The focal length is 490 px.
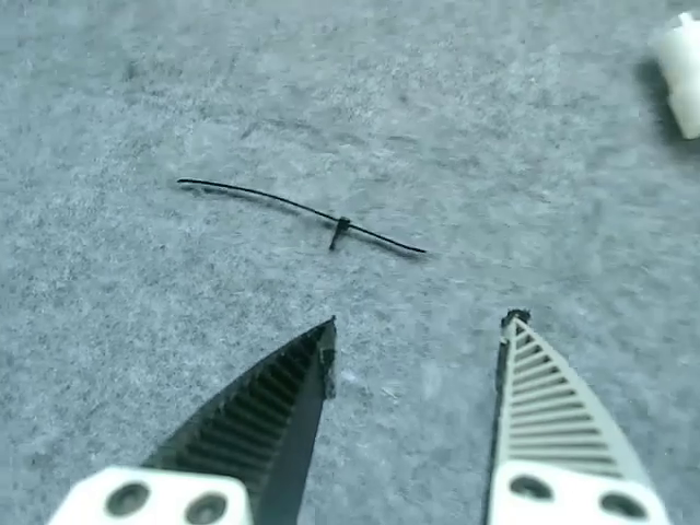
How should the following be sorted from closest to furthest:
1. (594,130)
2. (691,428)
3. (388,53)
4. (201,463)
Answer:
1. (201,463)
2. (691,428)
3. (594,130)
4. (388,53)

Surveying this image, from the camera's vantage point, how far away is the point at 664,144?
184 mm

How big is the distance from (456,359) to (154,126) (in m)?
0.165

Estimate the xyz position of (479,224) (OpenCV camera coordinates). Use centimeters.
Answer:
(5.0, -1.4, 18.9)

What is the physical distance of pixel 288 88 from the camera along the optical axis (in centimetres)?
21.5

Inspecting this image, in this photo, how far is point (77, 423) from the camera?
0.662 feet

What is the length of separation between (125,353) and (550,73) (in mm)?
205

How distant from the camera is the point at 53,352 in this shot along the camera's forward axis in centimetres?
20.9

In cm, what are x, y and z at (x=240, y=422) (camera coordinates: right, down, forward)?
(-2.1, 3.1, 9.6)

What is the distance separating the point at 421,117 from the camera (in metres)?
0.202

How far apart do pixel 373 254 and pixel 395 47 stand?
0.295 ft

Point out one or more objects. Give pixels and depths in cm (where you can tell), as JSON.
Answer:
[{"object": "table", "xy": [165, 98], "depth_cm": 22.5}, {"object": "black cable tie", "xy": [340, 228]}]

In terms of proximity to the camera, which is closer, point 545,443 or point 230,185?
point 545,443

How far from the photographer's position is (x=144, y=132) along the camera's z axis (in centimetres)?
22.3

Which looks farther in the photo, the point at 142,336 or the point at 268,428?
the point at 142,336

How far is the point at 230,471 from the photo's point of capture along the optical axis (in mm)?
84

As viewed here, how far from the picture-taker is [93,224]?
0.716 feet

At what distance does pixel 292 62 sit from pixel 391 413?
15.3 centimetres
